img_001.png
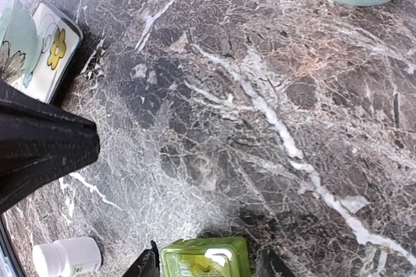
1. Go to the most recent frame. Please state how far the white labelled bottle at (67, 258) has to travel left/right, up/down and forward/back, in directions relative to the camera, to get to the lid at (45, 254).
1.1 cm left, 0.6 cm up, 1.1 cm back
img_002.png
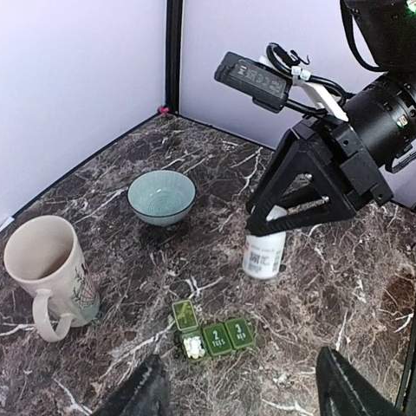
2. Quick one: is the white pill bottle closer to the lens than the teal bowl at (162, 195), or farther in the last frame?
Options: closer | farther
closer
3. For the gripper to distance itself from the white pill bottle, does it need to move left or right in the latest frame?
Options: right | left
left
